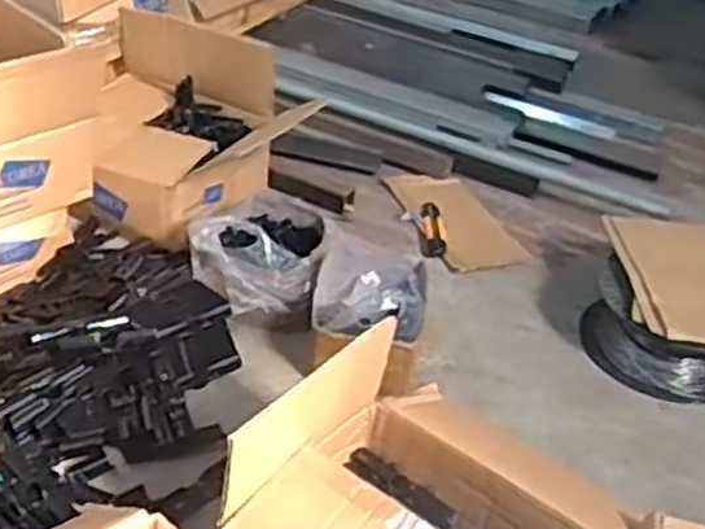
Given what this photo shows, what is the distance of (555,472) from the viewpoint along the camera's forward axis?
1.103m

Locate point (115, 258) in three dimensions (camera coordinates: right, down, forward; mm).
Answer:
(-367, -7, 1431)

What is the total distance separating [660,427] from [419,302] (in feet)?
1.229

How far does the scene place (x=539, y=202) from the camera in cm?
176.7

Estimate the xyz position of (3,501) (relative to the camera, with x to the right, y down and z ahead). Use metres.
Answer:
(-0.407, 0.276, 1.052)

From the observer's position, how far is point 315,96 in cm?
180.6

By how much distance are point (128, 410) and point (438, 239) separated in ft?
2.121

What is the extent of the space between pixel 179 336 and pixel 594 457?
1.897 ft

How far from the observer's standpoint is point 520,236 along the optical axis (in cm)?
165.6

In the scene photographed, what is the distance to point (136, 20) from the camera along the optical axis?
1.615 meters

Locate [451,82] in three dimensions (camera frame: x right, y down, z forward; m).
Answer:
(0.191, -0.360, 1.953)

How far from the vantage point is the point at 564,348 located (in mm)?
1430

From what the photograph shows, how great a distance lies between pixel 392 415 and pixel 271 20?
1186mm

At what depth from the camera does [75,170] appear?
1369 millimetres

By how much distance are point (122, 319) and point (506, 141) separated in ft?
2.892

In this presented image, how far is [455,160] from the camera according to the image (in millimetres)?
1782

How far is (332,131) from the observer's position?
5.824 feet

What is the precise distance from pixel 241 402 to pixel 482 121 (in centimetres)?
84.5
